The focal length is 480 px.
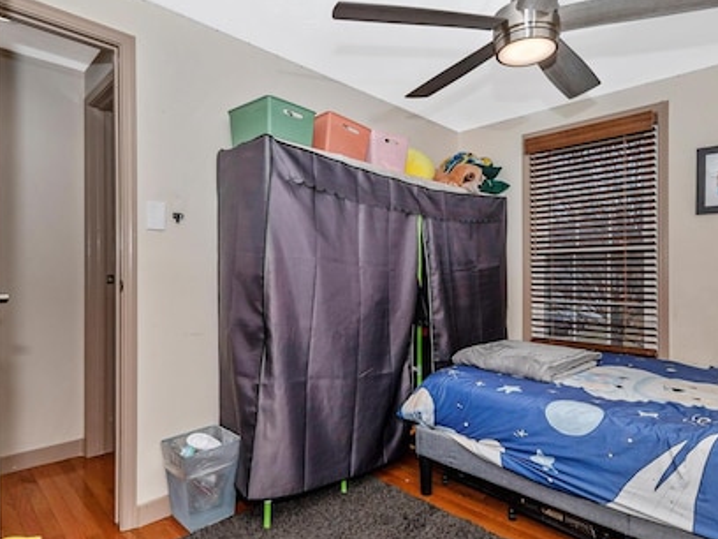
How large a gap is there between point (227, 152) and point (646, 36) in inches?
88.3

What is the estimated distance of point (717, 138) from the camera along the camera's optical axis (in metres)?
2.67

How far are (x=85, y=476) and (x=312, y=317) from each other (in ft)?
5.67

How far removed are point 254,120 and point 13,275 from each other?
69.0 inches

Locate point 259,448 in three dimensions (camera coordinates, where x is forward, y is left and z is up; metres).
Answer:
(2.11, 0.43, -0.78)

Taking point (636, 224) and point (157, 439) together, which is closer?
point (157, 439)

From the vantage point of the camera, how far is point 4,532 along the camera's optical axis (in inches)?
88.8

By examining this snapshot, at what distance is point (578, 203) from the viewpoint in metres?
3.26

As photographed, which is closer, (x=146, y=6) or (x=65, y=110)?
(x=146, y=6)

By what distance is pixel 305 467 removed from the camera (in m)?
2.21

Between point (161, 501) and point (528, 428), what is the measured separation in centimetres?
173

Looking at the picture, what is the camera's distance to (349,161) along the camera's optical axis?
95.7 inches

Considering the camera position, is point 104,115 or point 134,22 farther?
point 104,115

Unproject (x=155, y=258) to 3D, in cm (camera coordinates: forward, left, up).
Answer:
(231, 95, 5)

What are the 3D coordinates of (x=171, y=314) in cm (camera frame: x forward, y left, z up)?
(236, 89, -22)

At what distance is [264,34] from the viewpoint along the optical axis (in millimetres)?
2553

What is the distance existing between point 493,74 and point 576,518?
2.44 m

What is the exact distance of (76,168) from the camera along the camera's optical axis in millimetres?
3137

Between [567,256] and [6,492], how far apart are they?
363cm

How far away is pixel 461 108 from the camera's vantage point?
3465 millimetres

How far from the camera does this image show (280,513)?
224 cm
